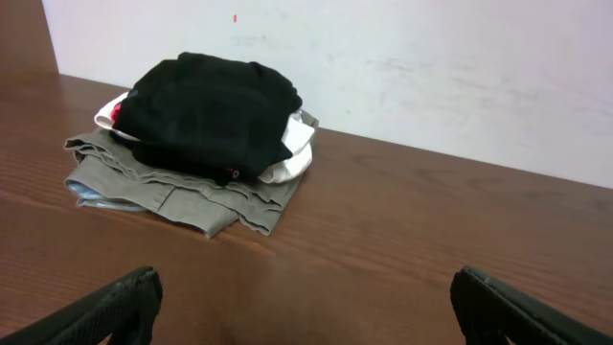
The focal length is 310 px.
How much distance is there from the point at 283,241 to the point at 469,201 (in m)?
0.309

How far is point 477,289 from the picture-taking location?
0.082 metres

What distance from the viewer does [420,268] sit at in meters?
0.339

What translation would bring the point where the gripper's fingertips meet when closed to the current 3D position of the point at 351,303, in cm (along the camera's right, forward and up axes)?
(3.9, 19.1, -8.6)

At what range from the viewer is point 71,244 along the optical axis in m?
0.284

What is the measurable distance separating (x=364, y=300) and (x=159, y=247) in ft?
0.666

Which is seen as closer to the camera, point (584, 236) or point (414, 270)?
point (414, 270)

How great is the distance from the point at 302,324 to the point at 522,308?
221 mm

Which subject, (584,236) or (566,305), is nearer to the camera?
(566,305)

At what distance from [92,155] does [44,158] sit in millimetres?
102

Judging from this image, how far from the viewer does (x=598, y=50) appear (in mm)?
496

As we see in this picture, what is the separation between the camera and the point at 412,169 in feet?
1.746

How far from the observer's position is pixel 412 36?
0.513 meters

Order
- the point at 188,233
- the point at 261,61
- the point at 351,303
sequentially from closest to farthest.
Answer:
1. the point at 351,303
2. the point at 188,233
3. the point at 261,61

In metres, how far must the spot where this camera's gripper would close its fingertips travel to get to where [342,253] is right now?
0.252

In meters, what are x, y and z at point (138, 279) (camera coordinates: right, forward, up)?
(-0.046, 0.084, -0.029)

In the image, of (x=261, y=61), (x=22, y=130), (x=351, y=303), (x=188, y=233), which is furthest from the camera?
(x=261, y=61)

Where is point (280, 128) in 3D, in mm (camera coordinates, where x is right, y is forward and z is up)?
(-35, 362, 52)

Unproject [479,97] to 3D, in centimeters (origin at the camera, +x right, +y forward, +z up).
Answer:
(30.2, 55.0, 13.6)

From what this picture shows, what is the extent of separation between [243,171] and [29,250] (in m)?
0.200

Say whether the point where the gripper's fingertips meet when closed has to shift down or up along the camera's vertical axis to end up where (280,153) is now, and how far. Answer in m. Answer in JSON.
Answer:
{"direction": "up", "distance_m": 0.055}

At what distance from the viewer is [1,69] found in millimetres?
530

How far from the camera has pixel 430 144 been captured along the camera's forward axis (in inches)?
23.78

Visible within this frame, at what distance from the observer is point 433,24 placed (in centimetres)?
50.1

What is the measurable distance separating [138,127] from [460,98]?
0.512 m

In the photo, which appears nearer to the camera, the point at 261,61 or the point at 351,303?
the point at 351,303

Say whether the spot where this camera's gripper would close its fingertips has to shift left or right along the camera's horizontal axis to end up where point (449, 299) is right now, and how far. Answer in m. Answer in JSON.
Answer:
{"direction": "right", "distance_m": 0.141}
